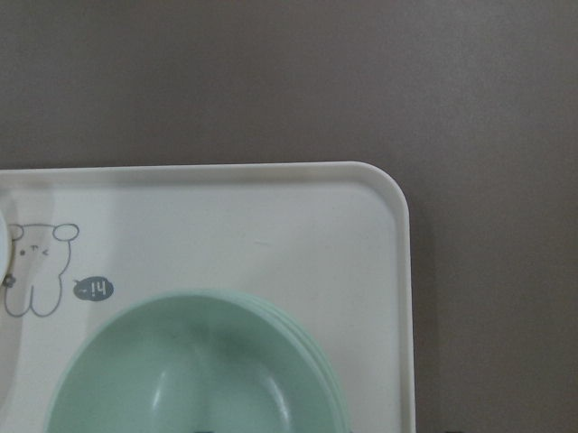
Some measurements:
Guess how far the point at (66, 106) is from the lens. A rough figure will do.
303 millimeters

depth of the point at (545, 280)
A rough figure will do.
244 millimeters

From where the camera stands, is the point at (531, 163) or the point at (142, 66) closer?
The point at (531, 163)

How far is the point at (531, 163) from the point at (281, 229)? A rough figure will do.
159 millimeters

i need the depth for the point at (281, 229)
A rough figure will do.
267 millimeters

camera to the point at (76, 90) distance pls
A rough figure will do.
304 millimeters

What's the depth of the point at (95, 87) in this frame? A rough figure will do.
302 millimeters

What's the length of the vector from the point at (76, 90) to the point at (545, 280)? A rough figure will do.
337 millimeters

